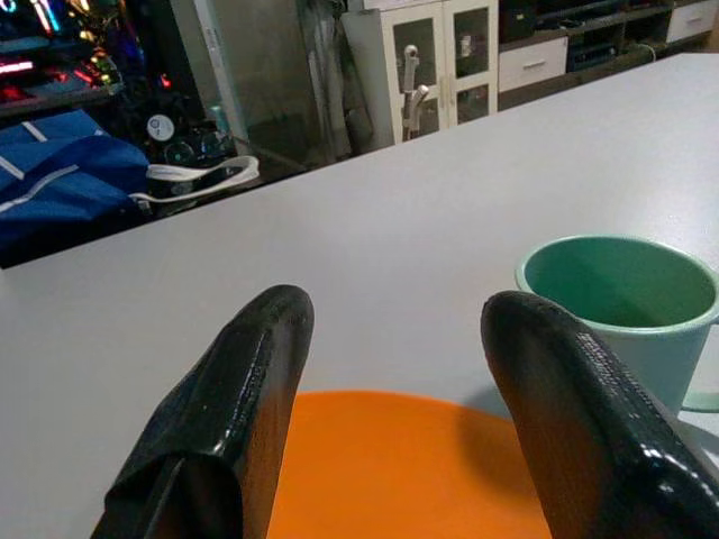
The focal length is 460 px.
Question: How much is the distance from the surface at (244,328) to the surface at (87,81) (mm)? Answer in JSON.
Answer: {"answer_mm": 1057}

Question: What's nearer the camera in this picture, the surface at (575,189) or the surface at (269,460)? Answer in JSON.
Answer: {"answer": "surface at (269,460)"}

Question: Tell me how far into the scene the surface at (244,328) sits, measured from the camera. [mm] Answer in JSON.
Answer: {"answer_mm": 77}

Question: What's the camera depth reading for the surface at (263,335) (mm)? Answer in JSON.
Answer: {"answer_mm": 74}

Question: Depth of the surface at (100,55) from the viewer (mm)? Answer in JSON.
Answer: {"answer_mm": 939}

